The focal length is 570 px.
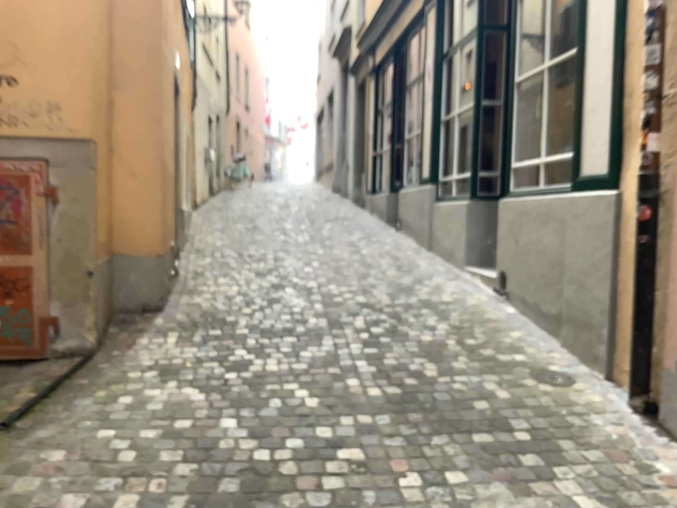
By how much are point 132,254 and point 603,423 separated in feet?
11.6

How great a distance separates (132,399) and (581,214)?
2.97 m

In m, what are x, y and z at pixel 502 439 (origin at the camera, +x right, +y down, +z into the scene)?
(0.82, 0.90, 2.78)

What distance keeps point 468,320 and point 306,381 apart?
1681 mm

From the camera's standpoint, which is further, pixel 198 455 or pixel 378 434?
pixel 378 434

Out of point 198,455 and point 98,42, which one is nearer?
point 198,455

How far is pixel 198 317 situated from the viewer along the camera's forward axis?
4535 mm

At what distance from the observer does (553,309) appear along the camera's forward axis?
4172 mm

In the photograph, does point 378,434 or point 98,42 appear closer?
point 378,434

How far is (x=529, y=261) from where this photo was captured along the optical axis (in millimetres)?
4617

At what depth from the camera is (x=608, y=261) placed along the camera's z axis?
350 centimetres

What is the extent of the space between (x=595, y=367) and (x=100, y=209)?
346cm

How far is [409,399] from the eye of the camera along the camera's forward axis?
3186 millimetres

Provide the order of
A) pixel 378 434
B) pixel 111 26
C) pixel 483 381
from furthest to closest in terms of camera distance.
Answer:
pixel 111 26
pixel 483 381
pixel 378 434

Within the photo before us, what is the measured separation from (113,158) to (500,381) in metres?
3.27

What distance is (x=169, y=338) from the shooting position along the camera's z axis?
4.04 meters

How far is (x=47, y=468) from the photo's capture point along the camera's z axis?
2.34m

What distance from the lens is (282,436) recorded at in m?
2.75

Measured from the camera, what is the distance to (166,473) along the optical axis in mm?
2385

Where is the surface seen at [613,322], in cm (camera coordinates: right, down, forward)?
(169, 41, 346)

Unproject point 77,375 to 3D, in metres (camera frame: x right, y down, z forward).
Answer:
(-1.50, 0.71, 3.35)

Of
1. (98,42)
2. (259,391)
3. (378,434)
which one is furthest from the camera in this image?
(98,42)

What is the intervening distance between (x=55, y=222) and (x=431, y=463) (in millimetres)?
2750
